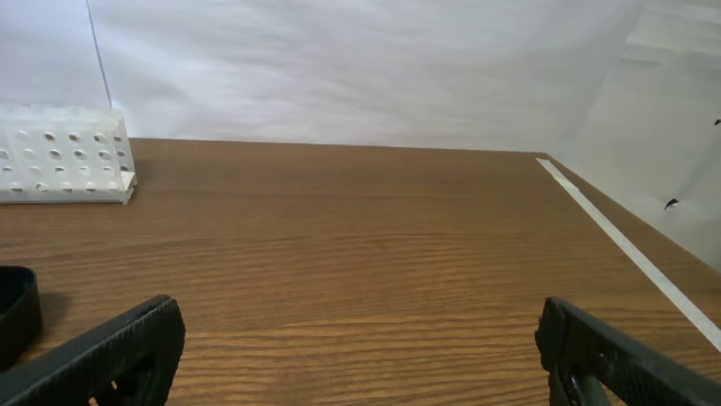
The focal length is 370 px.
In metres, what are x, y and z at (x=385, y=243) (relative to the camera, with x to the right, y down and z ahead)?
(0.029, 0.041, 0.419)

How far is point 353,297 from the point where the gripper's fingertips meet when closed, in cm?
25.0

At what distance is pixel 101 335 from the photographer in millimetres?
72

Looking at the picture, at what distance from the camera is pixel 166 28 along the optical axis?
0.498 meters

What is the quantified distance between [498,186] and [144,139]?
55.4cm

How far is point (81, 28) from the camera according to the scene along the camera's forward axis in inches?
18.82

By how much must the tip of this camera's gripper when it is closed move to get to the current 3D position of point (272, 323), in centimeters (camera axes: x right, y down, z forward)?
(-7.4, 6.7, 20.7)

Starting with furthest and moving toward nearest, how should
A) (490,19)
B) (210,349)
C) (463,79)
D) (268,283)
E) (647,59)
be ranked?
(647,59), (463,79), (490,19), (268,283), (210,349)

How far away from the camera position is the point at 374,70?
0.585 meters

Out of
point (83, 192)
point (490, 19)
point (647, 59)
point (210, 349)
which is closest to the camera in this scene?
point (210, 349)

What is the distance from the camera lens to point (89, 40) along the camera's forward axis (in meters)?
0.486

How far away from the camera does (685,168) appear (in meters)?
0.856

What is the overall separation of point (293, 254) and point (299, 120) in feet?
0.967

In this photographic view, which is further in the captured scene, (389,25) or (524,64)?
(524,64)

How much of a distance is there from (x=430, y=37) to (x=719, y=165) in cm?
82.1

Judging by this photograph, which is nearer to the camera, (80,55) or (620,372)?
(620,372)

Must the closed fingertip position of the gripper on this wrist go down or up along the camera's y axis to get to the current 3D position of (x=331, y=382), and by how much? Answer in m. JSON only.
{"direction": "down", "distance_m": 0.099}

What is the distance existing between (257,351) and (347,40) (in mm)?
456

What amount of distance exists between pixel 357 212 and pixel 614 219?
38.9 centimetres

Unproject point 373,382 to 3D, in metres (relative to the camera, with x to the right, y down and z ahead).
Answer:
(0.009, 0.130, 0.270)

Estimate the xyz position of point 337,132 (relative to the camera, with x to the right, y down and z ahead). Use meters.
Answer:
(-0.040, -0.127, 0.628)

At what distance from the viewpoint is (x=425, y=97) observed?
0.626 metres

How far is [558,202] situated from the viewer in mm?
564

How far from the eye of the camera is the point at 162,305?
0.090 meters

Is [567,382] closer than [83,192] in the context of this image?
Yes

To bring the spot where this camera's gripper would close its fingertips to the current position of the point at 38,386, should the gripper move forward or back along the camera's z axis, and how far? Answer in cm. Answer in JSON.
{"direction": "back", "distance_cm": 3.9}

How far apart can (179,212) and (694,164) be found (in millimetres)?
1084
